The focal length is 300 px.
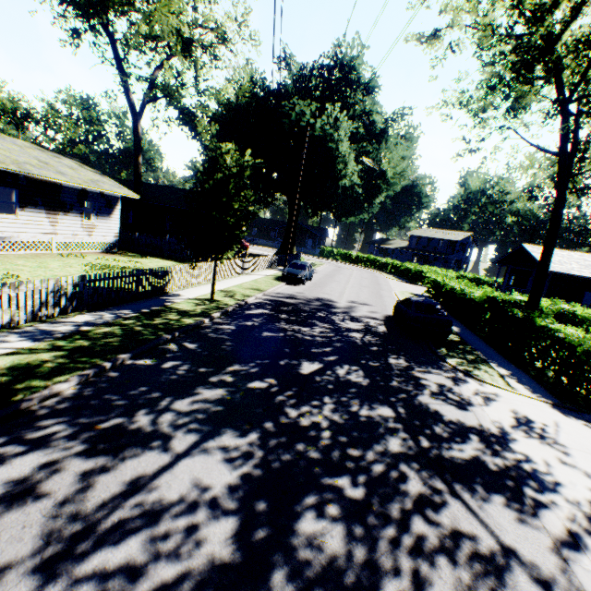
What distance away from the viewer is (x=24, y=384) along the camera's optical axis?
5695 millimetres

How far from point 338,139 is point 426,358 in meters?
27.2

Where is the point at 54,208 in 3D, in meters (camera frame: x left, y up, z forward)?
(14.94, 5.40, 18.28)

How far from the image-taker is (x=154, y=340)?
8.62 meters

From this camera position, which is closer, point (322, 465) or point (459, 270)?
point (322, 465)

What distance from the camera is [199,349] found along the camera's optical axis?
880 centimetres

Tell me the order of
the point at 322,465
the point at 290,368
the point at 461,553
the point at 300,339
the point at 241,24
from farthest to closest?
the point at 241,24 → the point at 300,339 → the point at 290,368 → the point at 322,465 → the point at 461,553

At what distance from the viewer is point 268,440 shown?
216 inches

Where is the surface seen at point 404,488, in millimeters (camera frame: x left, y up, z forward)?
(-1802, -3197, 4906)

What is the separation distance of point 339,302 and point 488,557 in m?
15.5

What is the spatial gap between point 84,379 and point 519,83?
24.3 metres

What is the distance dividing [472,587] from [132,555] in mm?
4010

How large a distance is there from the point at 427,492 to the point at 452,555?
3.27ft

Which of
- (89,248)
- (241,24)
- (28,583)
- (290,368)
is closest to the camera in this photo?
(28,583)

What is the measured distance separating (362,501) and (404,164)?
3854 cm

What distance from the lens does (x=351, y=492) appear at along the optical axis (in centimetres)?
463

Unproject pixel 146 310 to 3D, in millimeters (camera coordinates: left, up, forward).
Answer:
(5559, -568, 11016)

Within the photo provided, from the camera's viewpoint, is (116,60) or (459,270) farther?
(459,270)

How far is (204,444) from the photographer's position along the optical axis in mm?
5105

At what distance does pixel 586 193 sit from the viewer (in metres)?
18.5

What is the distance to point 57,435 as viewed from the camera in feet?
15.7

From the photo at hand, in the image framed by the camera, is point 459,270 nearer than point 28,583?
No

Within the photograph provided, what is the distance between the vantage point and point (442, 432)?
6.66m
